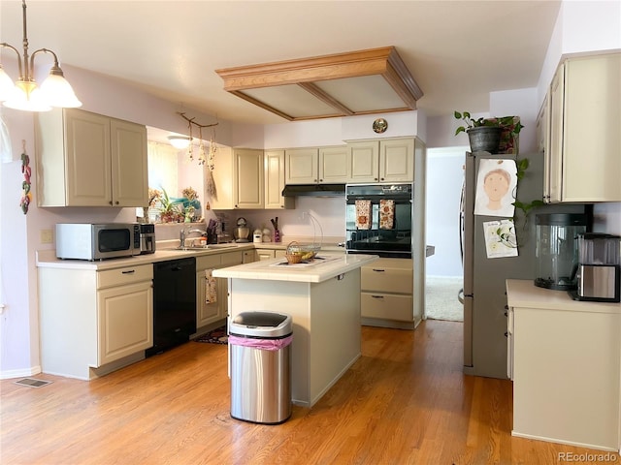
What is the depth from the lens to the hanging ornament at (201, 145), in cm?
443.4
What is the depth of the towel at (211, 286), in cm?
468.4
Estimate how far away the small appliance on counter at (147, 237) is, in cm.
413.3
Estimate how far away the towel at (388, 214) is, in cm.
496.5
